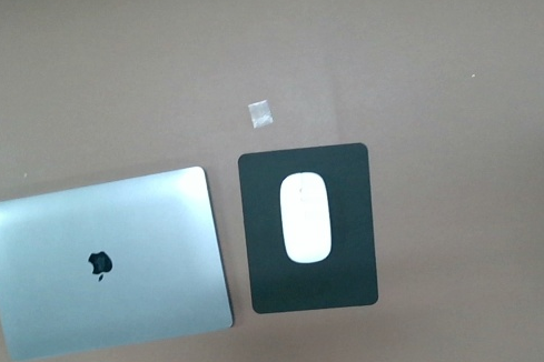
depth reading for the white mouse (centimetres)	54.0
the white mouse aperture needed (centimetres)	5.9
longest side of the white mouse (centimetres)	11.4
